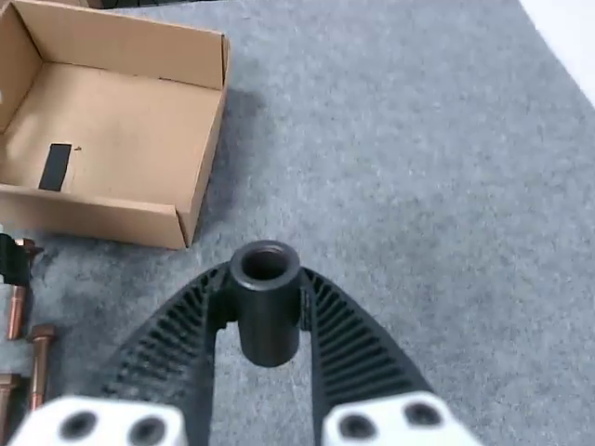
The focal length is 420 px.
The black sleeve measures 0.02 meters across.
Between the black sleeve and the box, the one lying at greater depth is the box.
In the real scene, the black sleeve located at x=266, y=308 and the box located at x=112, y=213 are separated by 0.22 meters, point to point.
